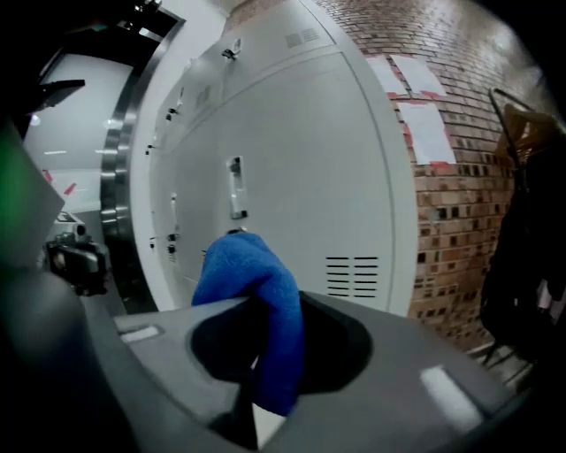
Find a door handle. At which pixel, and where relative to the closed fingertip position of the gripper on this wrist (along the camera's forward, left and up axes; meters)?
(233, 187), offset (0.120, 0.083, 0.122)

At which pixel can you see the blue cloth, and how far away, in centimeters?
(255, 282), 7.9 centimeters

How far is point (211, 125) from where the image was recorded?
239mm

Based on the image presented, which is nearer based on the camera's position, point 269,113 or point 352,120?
point 352,120

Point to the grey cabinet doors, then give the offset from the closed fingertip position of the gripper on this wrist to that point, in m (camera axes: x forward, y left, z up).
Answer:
(292, 168), offset (0.072, -0.019, 0.133)

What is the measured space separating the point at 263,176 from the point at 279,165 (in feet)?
0.103

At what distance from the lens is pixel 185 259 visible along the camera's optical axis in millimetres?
357

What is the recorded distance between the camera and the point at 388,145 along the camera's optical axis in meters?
0.122

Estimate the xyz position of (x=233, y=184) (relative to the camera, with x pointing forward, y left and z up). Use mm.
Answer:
(227, 92, 74)

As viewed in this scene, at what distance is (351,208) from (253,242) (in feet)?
0.411

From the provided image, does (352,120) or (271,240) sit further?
(271,240)

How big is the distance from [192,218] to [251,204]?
0.202 meters

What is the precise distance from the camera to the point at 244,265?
80 millimetres

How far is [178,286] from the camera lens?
433mm

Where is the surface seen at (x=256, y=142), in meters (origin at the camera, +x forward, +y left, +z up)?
(0.196, 0.044, 0.135)

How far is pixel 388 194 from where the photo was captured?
132mm

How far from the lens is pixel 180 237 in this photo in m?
0.352

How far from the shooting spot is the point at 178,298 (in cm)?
46.8

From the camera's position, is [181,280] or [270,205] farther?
[181,280]

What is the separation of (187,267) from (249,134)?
0.408m
